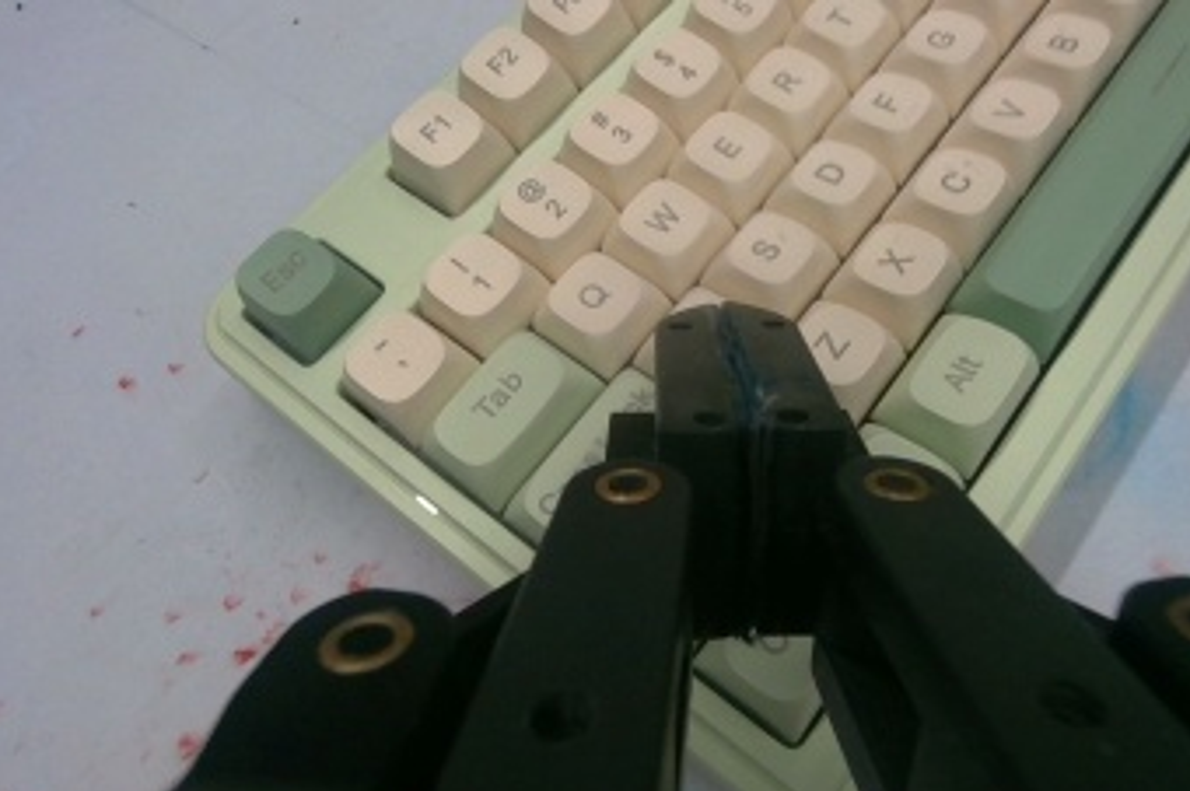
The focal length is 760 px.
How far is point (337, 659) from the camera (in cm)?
6.0
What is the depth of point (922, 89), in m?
0.137
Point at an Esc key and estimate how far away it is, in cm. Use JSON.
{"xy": [302, 288], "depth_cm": 12.9}
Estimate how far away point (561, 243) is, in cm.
13.1
